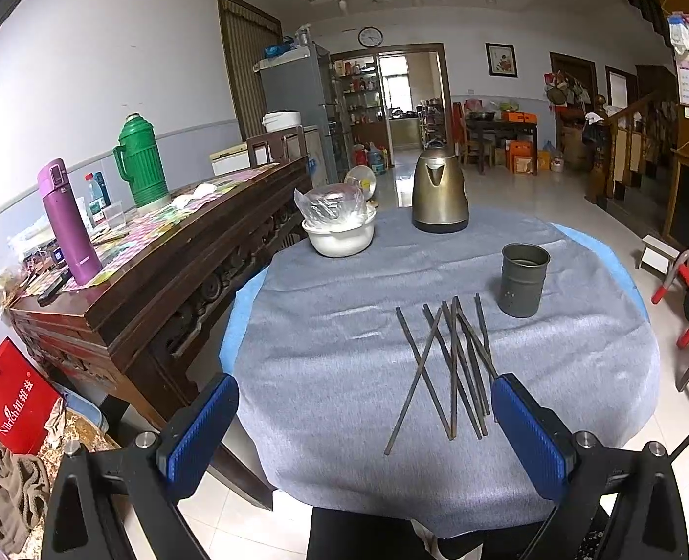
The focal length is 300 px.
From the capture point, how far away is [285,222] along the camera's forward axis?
0.952 metres

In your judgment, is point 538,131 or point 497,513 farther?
point 538,131

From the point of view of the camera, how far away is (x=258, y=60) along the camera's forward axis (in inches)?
100.10

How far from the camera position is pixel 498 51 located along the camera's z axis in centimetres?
316.5

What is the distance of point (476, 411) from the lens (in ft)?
1.020

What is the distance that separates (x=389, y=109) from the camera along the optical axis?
4.413 metres

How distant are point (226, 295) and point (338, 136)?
307.6 cm

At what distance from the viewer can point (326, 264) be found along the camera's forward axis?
702mm

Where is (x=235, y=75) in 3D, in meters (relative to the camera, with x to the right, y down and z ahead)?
(-1.043, -1.909, 2.192)

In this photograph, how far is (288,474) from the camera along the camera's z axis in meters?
0.311

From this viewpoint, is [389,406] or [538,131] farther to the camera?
[538,131]

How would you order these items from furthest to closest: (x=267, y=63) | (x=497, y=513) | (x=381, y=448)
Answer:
(x=267, y=63) > (x=381, y=448) > (x=497, y=513)

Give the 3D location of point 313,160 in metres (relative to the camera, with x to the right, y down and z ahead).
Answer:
(-0.276, -1.024, 2.423)

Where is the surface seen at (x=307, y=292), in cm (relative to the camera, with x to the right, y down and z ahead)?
(-7.5, 2.5, 60.8)

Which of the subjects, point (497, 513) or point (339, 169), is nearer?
point (497, 513)

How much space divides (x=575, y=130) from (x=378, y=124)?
322.9 centimetres

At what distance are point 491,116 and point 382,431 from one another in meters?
4.434

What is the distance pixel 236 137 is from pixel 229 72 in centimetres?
66.0

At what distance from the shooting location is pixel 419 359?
40.1 cm

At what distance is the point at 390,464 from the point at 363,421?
0.068 metres

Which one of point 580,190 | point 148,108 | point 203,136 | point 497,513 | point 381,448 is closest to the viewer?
point 497,513

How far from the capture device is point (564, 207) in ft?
7.575

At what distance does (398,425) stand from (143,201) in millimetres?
930
